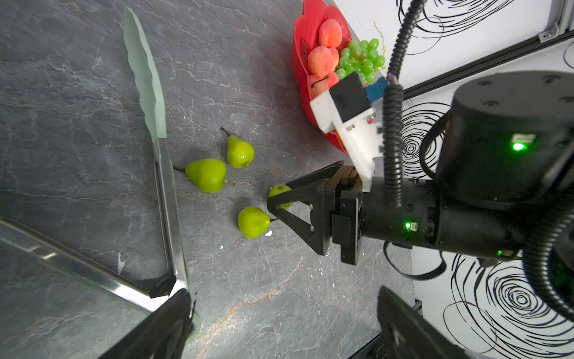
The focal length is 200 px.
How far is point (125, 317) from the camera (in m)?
0.147
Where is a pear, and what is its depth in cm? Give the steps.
Pixel: (240, 148)
Endpoints: (227, 148), (250, 143)
Span in the image = sqrt((250 - 227)^2 + (148 - 143)^2) = 24 px
Actual span ≈ 2.4 cm
Distance from the camera = focal length * actual span / span in the image = 200 * 2.4 / 24 = 20.0 cm
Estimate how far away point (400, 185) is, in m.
0.151
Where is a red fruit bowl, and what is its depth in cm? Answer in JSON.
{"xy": [317, 13], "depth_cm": 33.3}
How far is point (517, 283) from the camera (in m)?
0.542
